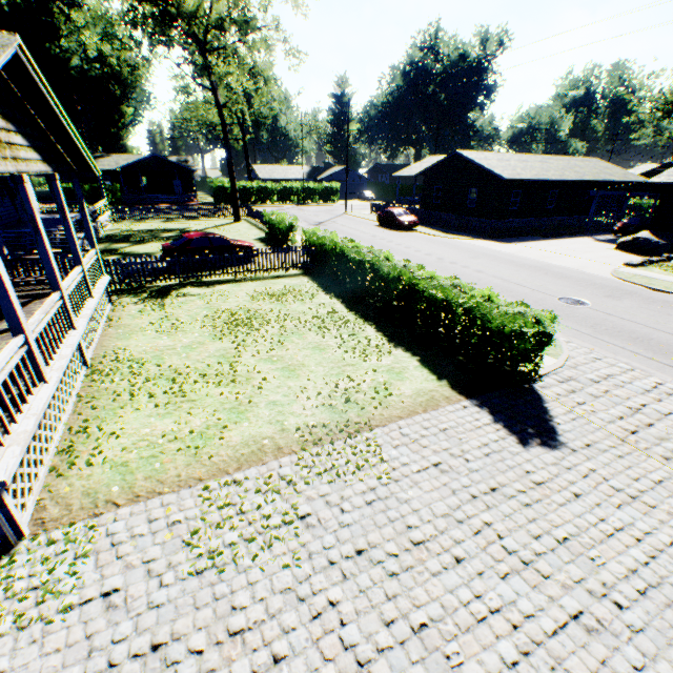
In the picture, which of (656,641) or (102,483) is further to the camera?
(102,483)

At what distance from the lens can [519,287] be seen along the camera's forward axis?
51.3ft

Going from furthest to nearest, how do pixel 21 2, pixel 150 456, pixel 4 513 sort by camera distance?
pixel 21 2, pixel 150 456, pixel 4 513

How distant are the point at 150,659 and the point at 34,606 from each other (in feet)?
5.48

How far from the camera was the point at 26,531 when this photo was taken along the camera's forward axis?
15.4 ft

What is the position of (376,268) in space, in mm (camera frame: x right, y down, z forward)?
(1508, -2526, 12531)

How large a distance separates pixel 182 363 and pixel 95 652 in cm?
621

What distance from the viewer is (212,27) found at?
2289 centimetres

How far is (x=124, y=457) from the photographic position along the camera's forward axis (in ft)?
19.7

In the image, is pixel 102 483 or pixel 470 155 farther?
pixel 470 155

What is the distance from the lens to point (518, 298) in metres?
14.3

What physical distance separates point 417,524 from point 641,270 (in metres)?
21.7

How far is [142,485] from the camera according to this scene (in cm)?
550

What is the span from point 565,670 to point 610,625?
869 millimetres

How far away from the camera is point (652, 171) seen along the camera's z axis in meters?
45.7

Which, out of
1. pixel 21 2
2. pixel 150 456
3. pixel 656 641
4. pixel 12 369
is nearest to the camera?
pixel 656 641

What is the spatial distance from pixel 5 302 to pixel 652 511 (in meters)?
10.8

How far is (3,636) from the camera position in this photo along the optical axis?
3.70 m

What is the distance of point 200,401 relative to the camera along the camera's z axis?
753 cm

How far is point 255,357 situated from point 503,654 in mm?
7591

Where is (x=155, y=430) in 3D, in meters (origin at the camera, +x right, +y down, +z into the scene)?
(-3.59, 1.86, 6.66)

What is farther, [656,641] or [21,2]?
[21,2]

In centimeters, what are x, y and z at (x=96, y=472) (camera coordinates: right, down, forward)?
(-408, 231, 571)
